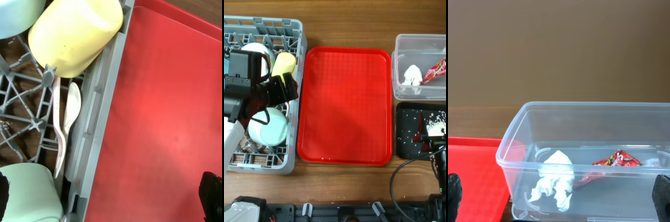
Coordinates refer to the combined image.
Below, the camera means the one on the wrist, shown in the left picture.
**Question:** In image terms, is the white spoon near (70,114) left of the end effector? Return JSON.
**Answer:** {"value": true}

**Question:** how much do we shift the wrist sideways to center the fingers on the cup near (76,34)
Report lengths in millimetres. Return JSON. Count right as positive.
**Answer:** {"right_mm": -24}

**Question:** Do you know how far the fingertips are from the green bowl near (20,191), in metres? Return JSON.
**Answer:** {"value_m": 0.100}

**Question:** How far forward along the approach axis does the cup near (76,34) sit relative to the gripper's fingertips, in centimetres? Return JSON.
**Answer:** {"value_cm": 11.9}

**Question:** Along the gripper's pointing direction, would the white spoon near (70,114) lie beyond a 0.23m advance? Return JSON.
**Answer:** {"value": false}

